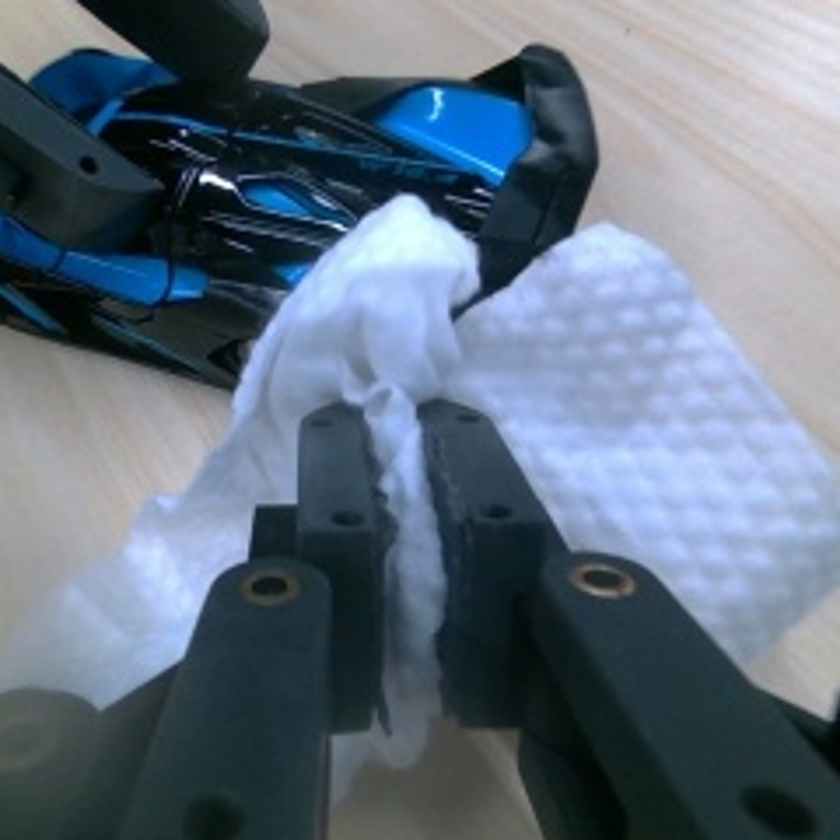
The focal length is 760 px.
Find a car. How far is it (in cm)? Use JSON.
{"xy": [278, 159], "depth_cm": 13.2}
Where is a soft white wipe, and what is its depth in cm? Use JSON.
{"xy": [673, 467], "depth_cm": 8.0}
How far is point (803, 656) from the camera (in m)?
0.104
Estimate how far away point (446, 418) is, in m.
0.081
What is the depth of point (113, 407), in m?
0.152
